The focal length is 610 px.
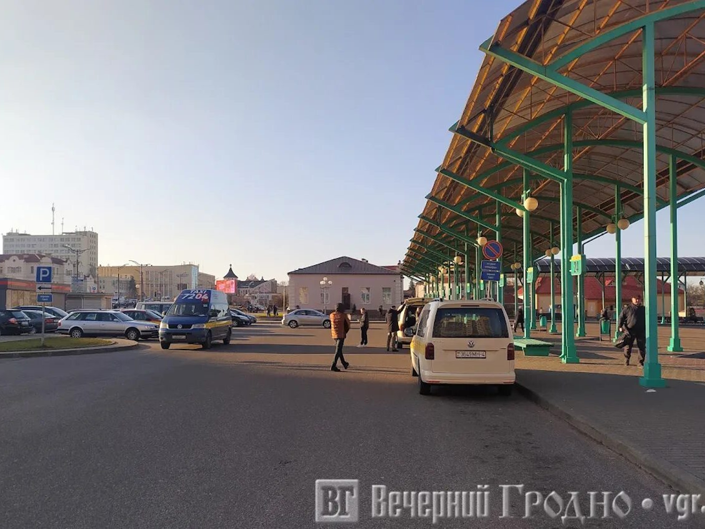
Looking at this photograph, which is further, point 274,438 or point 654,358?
point 654,358

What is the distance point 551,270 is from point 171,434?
28.8 meters

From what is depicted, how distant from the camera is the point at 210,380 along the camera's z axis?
13358 mm

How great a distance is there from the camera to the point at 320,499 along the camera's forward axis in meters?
5.22

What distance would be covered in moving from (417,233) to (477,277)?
6.55 meters

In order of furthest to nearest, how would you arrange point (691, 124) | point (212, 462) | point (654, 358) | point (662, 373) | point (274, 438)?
point (691, 124) > point (662, 373) > point (654, 358) > point (274, 438) > point (212, 462)

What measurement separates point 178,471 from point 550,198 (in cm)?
2424

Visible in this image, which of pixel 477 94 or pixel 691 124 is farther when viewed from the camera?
pixel 691 124

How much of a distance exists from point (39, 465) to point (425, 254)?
156ft

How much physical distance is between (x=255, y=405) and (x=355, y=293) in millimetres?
62361

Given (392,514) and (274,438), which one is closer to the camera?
(392,514)

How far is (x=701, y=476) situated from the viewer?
5607 mm

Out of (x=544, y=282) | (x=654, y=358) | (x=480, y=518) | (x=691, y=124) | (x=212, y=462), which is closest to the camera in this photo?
(x=480, y=518)

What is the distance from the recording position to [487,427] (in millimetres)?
8615

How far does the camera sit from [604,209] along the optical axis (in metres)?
30.3

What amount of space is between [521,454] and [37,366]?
13834 mm

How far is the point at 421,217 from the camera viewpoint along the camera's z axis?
34075 millimetres

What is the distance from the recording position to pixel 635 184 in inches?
967

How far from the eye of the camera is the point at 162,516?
4.76 metres

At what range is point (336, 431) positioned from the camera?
7.95 metres

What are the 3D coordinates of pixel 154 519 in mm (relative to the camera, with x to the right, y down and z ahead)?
(-1522, 1961, 4706)

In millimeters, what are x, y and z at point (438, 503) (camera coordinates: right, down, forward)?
(727, 2022, 5178)

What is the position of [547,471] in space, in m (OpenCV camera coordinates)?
(1.98, 2.11, 6.24)
